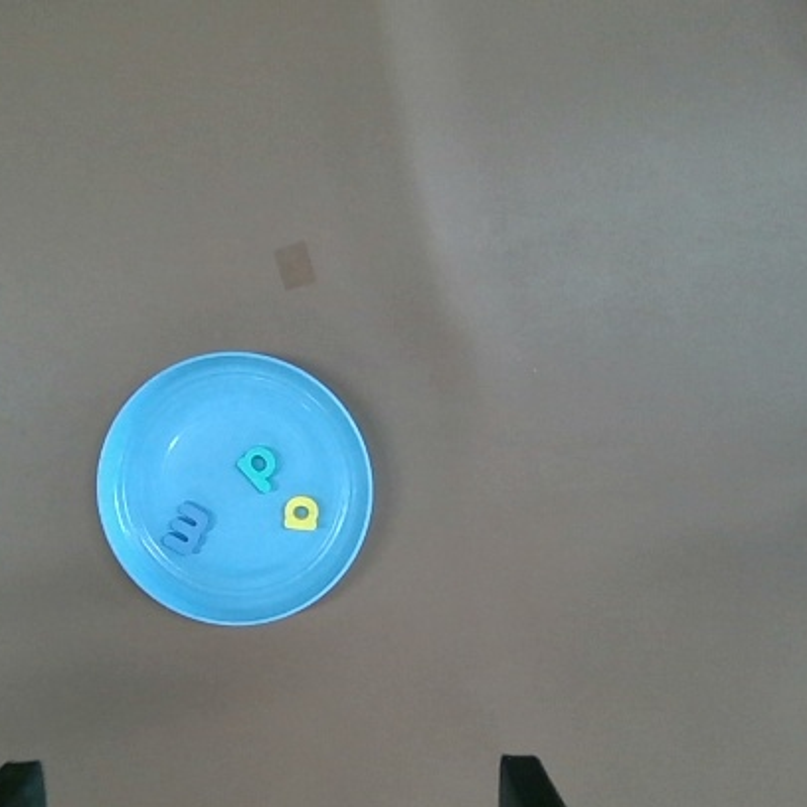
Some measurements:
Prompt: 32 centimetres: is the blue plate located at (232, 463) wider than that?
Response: no

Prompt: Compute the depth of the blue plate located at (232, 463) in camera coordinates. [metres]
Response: That's 0.567 metres.

